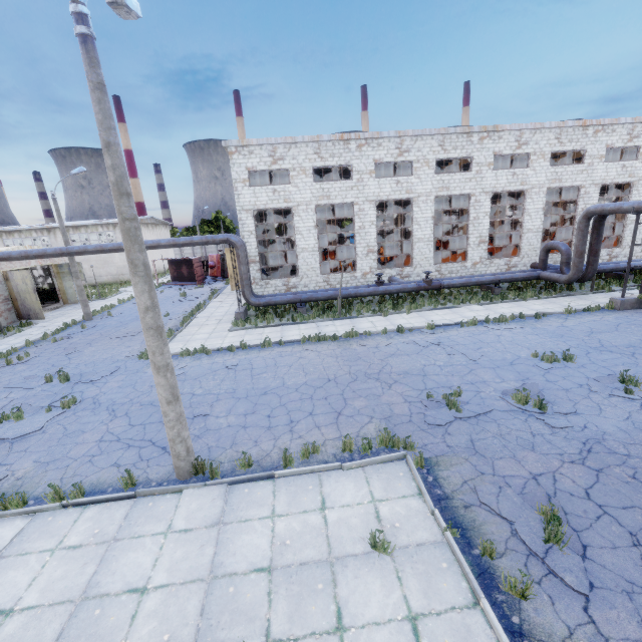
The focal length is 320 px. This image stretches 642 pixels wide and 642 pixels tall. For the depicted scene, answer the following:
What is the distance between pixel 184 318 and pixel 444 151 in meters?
21.7

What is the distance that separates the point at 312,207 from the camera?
2334cm

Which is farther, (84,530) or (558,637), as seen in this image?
(84,530)

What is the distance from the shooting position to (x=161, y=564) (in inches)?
217

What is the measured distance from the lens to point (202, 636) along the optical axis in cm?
446

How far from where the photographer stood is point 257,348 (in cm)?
1537

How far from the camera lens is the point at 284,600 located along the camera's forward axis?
482 cm

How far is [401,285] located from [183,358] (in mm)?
13908

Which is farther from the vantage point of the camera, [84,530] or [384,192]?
[384,192]

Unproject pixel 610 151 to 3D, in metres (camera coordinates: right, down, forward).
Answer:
(32.74, -19.12, 36.31)

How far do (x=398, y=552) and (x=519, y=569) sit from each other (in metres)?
1.76

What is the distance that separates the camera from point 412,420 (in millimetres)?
8883

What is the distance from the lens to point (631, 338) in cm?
1312

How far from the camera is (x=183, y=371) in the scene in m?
13.3

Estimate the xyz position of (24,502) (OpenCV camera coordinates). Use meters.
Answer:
(-6.46, 3.95, 7.00)

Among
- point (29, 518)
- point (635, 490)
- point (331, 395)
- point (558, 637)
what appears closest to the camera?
point (558, 637)

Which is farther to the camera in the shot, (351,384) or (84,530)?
(351,384)

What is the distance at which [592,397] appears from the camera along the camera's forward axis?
9289 mm

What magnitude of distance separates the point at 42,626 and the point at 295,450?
496 cm

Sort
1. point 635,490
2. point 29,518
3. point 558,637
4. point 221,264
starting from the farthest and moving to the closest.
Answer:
point 221,264
point 29,518
point 635,490
point 558,637

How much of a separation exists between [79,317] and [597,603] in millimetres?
31097

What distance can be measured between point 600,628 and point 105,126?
1045cm

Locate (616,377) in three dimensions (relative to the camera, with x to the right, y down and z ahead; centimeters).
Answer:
(935, 179, 1016)
